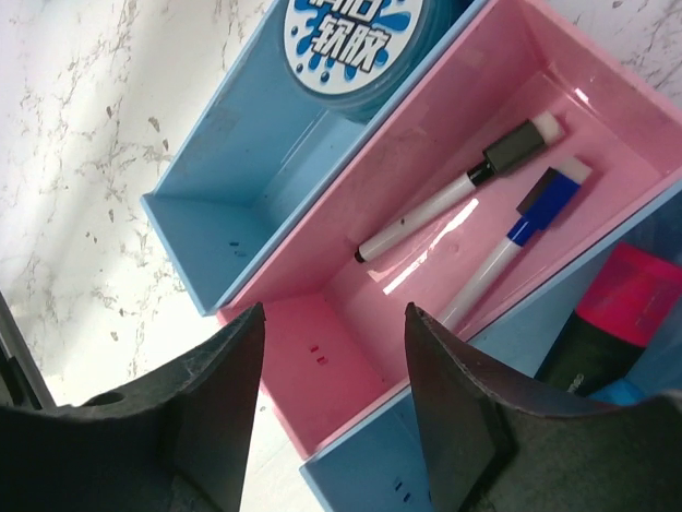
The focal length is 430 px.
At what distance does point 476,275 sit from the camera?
0.657 feet

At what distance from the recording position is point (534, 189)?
0.584 ft

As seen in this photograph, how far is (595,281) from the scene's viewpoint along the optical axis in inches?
6.58

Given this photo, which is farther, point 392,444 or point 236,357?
point 392,444

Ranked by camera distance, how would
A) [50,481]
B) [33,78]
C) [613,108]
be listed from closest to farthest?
[50,481] → [613,108] → [33,78]

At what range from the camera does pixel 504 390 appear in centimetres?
7.7

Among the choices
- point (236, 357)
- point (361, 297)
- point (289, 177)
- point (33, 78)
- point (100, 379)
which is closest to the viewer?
point (236, 357)

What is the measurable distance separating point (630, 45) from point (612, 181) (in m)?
0.06

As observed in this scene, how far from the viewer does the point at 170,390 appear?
0.259 feet

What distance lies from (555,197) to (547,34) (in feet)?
0.21

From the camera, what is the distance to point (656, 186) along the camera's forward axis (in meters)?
0.11

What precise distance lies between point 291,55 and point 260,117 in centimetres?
5.5

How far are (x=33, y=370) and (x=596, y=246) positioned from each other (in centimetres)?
53.5

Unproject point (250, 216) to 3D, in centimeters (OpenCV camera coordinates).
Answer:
(-5.6, -2.4, 26.2)

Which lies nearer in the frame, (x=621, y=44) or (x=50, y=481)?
(x=50, y=481)

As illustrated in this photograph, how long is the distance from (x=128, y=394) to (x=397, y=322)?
164mm

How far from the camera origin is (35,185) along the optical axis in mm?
422

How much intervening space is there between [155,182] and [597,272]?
29.7cm

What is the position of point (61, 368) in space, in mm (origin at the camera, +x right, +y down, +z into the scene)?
(-277, 112, 418)

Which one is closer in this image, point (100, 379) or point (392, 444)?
point (392, 444)

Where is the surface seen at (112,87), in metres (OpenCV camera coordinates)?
(-0.187, -0.138, 0.346)

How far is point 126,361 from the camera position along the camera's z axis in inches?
14.17

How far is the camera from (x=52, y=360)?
0.43 metres
